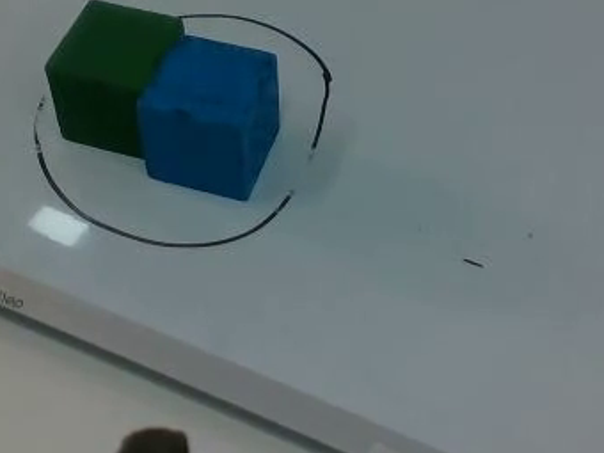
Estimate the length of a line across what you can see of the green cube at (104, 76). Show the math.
Actual size ~ 6.7 cm
Edge pixels: (82, 142), (128, 8)
Apparent size = sqrt((128 - 82)**2 + (142 - 8)**2) = 142 px
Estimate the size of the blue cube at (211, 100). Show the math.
Actual size ~ 6.7 cm
Edge pixels: (190, 188), (226, 45)
Apparent size = sqrt((226 - 190)**2 + (188 - 45)**2) = 147 px
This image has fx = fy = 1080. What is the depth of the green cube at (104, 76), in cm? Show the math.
Depth = focal length * actual size / apparent size = 1080 * 6.7 / 142 = 51.0 cm
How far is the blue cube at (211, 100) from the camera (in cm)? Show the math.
Depth = focal length * actual size / apparent size = 1080 * 6.7 / 147 = 49.2 cm
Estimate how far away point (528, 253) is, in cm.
47.2
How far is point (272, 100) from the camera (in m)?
0.49
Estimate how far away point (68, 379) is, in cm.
44.5
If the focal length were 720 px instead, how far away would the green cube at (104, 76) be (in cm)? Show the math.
Depth = focal length * actual size / apparent size = 720 * 6.7 / 142 = 34.0 cm
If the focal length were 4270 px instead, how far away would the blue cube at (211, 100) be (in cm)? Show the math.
Depth = focal length * actual size / apparent size = 4270 * 6.7 / 147 = 194.6 cm
